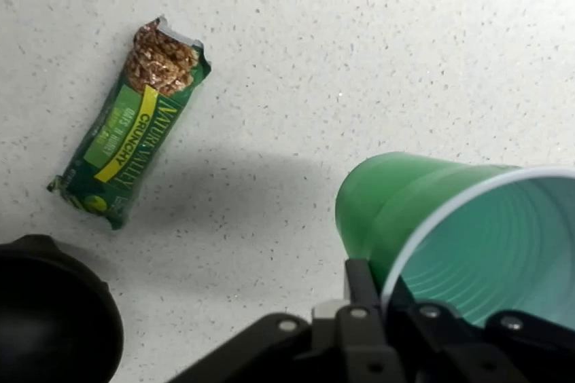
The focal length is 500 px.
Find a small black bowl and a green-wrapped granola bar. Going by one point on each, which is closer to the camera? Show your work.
Small black bowl: pixel (12, 328), depth ~ 33.6 cm
Green-wrapped granola bar: pixel (166, 68), depth ~ 29.3 cm
Depths: 29.3 < 33.6
Answer: green-wrapped granola bar
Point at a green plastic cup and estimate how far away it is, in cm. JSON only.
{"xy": [532, 240], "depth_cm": 21.5}
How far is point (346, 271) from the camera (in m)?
0.158
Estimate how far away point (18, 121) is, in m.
0.312
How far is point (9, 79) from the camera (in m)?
0.301
